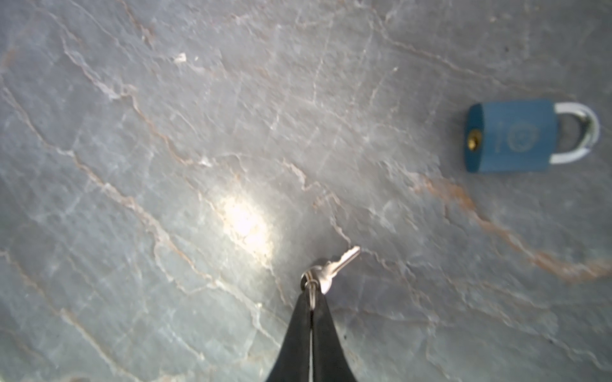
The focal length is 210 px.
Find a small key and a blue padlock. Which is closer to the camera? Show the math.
Small key: at (324, 273), depth ≈ 9.8 cm
Blue padlock: at (511, 130), depth ≈ 7.7 cm
Compare the depths: 7.7 < 9.8
Closer: blue padlock
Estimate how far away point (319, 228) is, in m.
0.097
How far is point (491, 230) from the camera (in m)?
0.091
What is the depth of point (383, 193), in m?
0.093
